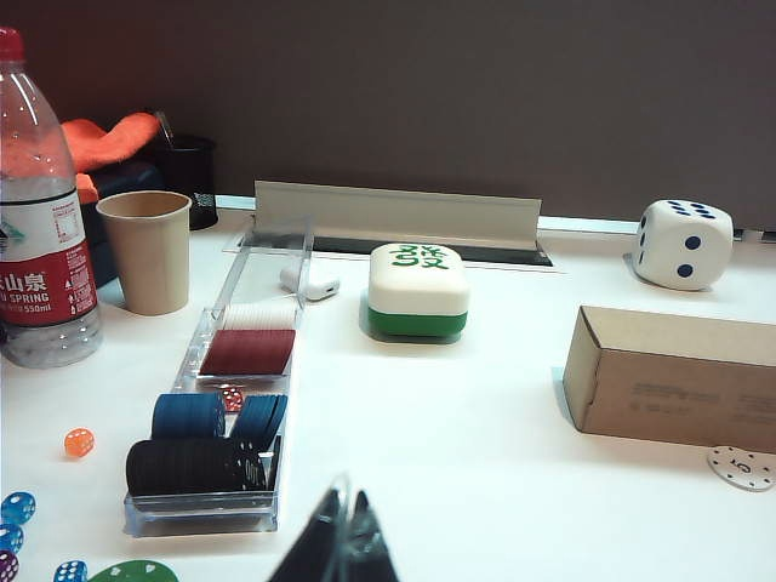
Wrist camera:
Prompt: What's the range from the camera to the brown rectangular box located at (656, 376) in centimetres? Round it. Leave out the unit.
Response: 36

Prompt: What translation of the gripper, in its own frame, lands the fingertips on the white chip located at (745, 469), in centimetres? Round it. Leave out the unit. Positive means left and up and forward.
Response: -23, -19, 19

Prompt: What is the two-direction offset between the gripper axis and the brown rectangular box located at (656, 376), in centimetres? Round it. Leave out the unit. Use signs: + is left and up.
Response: -17, -14

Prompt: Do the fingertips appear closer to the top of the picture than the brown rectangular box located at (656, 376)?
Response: no

